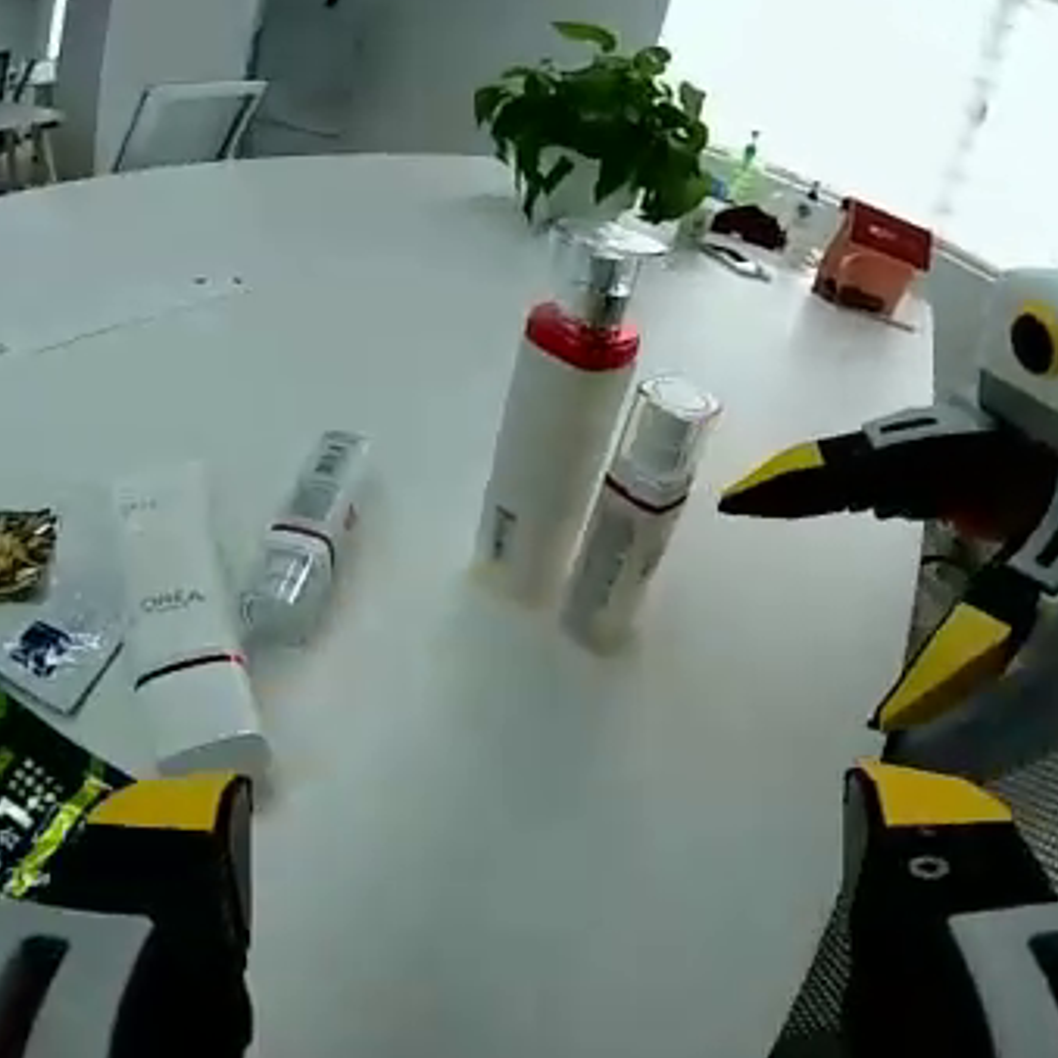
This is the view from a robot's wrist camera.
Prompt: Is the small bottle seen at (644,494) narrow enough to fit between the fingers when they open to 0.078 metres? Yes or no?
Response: Yes

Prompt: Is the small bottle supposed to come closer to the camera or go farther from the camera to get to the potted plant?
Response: farther

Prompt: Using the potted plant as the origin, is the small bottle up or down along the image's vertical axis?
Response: down

